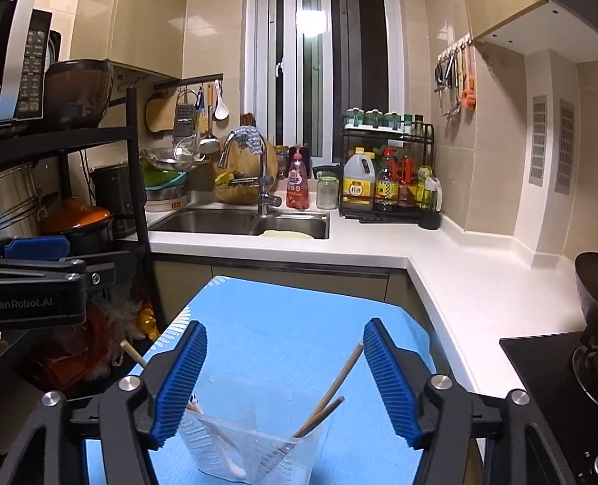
What depth would a depth sensor at the camera report for pixel (511, 280)?
a. 959 mm
b. 642 mm
c. 430 mm
d. 1433 mm
b
Which has the larger distance to the camera, pixel (236, 219) or pixel (318, 306)?
a. pixel (318, 306)
b. pixel (236, 219)
b
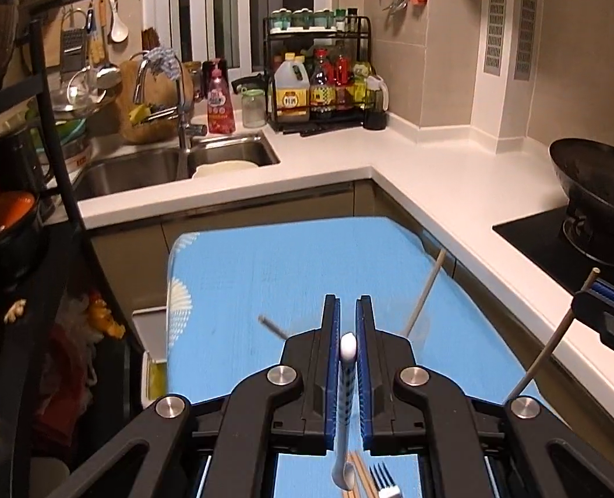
What depth would a depth sensor at the camera report for pixel (61, 125)?
a. 1767 mm
b. 3325 mm
c. 6256 mm
d. 939 mm
d
Which has the larger distance to the camera, pixel (305, 157) or pixel (73, 341)?
a. pixel (73, 341)
b. pixel (305, 157)
b
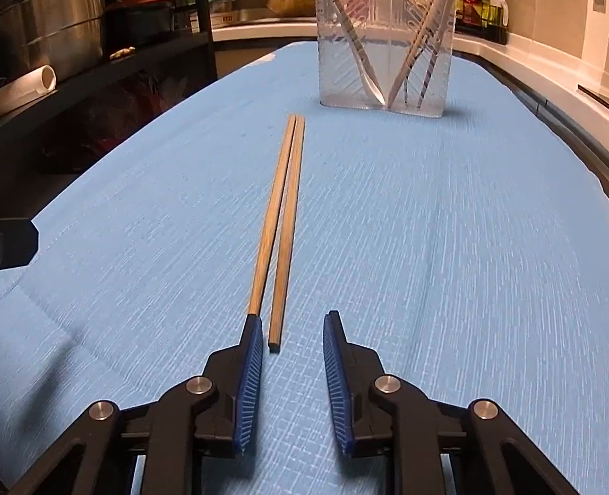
What depth would a depth sensor at the camera report for pixel (200, 136)?
a. 284 mm
b. 169 mm
a
Which has the larger distance to the camera, pixel (262, 136) or pixel (345, 313)?
a. pixel (262, 136)
b. pixel (345, 313)
a
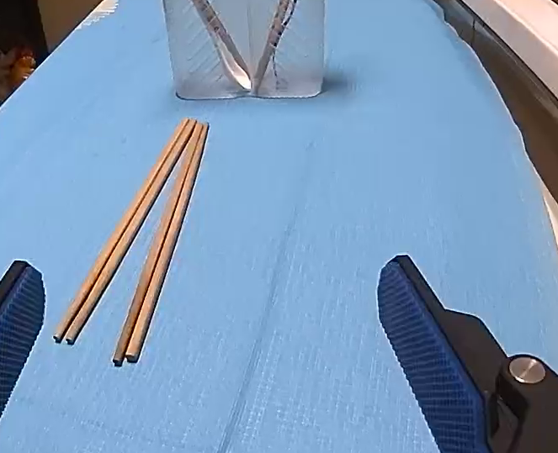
What depth would a depth sensor at the camera report for pixel (508, 55)?
a. 566 mm
b. 1075 mm
c. 2041 mm
d. 298 mm
a
Which has the larger distance to the camera, pixel (43, 47) or pixel (430, 149)?
a. pixel (43, 47)
b. pixel (430, 149)
a
